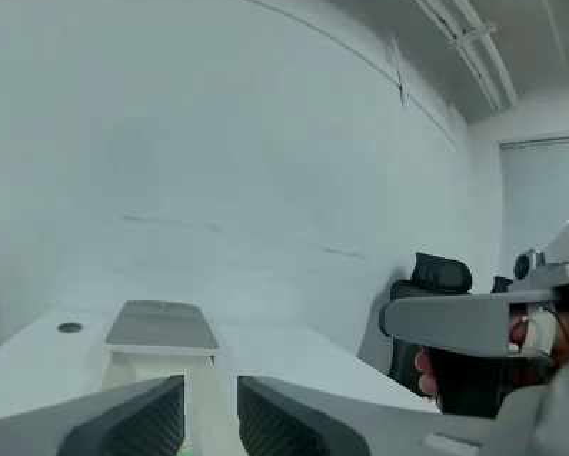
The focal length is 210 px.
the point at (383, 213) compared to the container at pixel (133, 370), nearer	the container at pixel (133, 370)
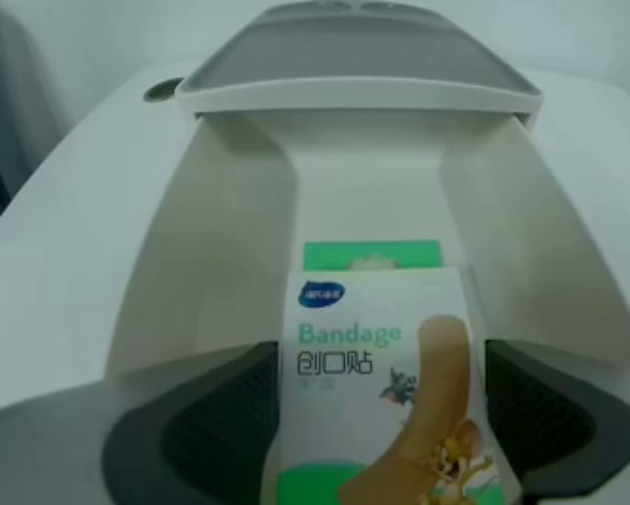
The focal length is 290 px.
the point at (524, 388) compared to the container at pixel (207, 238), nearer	the point at (524, 388)
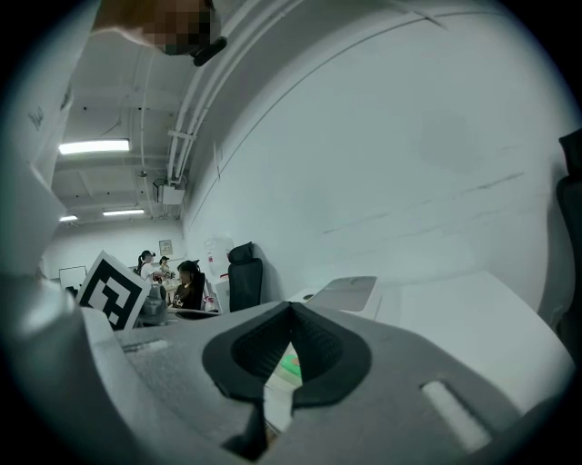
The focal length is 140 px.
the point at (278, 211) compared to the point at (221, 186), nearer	the point at (278, 211)
